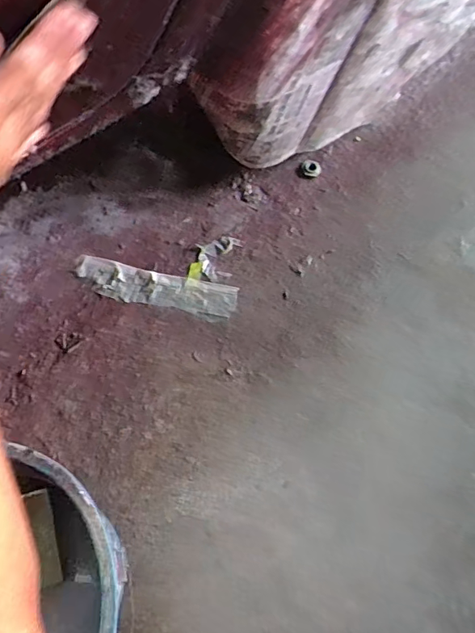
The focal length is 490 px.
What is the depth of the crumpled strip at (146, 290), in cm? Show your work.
Edge pixels: (74, 272), (236, 307)
Actual size ≈ 26.5 cm
Size in pixels = √((236 - 74)² + (307 - 272)²) = 166 px
Depth = focal length × actual size / size in pixels = 490 × 26.5 / 166 = 78.2 cm
